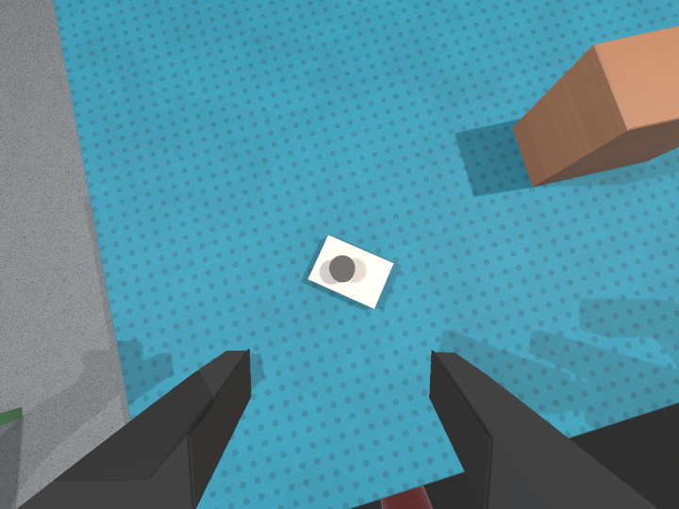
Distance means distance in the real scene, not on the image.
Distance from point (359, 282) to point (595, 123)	19.5 cm
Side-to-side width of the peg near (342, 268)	2.1 cm
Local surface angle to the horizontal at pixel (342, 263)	0 degrees
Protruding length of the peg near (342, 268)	1.4 cm
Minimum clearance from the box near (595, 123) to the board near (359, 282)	14.6 cm
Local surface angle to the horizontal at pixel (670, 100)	0 degrees
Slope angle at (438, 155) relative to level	0 degrees
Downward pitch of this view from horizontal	82 degrees
